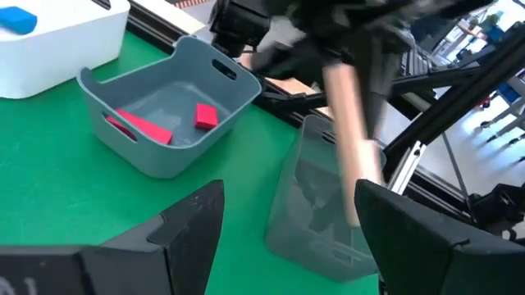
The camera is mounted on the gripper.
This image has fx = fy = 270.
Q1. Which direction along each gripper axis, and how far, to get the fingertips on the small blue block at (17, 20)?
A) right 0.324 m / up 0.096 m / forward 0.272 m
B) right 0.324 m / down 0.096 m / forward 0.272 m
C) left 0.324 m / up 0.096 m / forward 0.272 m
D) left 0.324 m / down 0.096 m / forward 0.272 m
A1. C) left 0.324 m / up 0.096 m / forward 0.272 m

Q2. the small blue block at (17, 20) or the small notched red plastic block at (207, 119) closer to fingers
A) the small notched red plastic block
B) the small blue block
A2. A) the small notched red plastic block

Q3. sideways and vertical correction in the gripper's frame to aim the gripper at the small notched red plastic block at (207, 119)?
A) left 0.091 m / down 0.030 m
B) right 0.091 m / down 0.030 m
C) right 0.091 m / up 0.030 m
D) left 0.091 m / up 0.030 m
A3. A) left 0.091 m / down 0.030 m

